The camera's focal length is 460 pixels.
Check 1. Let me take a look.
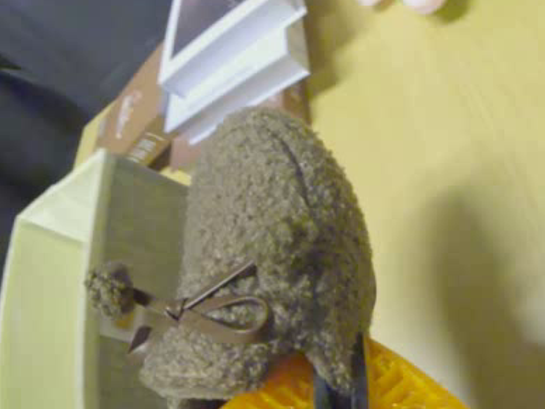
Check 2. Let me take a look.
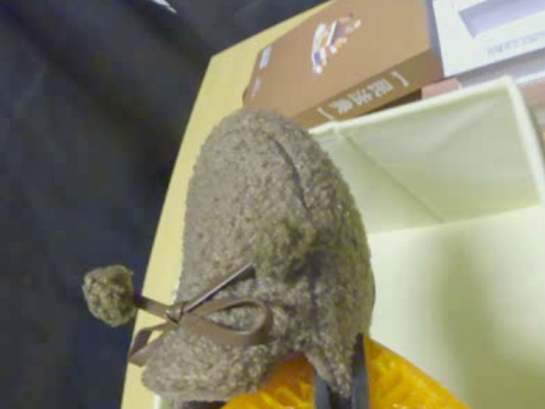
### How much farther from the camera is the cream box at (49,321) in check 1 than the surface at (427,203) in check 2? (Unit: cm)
11.2 cm

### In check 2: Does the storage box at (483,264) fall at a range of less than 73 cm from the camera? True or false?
true

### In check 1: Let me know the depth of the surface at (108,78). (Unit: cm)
102.5 cm

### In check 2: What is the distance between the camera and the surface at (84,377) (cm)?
61.3 cm

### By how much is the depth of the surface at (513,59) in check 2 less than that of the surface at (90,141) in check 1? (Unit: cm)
60.5 cm

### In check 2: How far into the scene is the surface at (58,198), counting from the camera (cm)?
65.7 cm

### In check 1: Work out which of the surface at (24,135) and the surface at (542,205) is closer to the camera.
the surface at (542,205)

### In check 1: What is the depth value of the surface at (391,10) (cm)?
42.4 cm

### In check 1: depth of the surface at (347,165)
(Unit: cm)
39.3 cm

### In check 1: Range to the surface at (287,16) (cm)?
39.5 cm

